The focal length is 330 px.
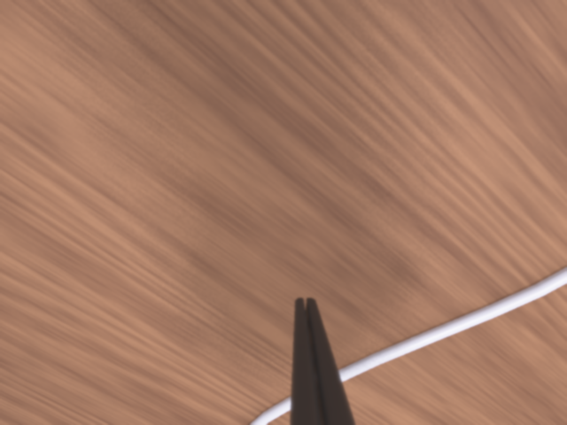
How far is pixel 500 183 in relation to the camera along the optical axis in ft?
0.442

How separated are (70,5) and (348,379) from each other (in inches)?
7.81

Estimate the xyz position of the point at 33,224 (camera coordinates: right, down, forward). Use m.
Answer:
(-0.106, 0.005, 0.142)

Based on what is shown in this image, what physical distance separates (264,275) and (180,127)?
2.84 inches

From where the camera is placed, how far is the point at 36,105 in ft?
0.406

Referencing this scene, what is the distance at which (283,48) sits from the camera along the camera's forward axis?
0.117m

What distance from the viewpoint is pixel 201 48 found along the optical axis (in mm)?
117

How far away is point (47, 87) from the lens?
12.1 cm

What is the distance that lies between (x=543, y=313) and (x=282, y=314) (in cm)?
12.4

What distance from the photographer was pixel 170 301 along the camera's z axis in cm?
15.6

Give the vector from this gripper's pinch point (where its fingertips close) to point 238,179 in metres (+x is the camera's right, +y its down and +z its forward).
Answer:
(-0.024, -0.042, 0.032)

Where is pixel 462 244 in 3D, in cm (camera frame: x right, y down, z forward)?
(7.8, 1.4, 14.5)

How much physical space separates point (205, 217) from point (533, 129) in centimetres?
13.3

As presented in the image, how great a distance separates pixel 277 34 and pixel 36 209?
120mm

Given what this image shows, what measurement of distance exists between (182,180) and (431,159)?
0.099m

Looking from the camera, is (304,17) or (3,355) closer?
(304,17)

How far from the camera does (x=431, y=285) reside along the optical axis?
15.3 centimetres

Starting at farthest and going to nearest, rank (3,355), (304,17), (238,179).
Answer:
(3,355), (238,179), (304,17)

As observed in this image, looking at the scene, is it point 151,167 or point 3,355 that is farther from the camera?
point 3,355

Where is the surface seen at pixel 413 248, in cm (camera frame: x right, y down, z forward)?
(5.6, 1.6, 14.6)

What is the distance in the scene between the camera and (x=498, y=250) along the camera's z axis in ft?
0.479

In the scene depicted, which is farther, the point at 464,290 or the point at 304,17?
the point at 464,290

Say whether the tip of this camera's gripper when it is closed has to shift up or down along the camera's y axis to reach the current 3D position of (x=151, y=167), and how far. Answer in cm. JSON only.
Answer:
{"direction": "up", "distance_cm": 4.6}

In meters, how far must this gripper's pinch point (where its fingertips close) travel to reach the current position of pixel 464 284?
0.092

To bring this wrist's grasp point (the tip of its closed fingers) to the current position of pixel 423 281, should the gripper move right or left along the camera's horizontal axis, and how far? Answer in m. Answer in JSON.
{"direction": "right", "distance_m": 0.057}

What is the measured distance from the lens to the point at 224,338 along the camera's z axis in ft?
0.540

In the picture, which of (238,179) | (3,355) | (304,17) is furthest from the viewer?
(3,355)
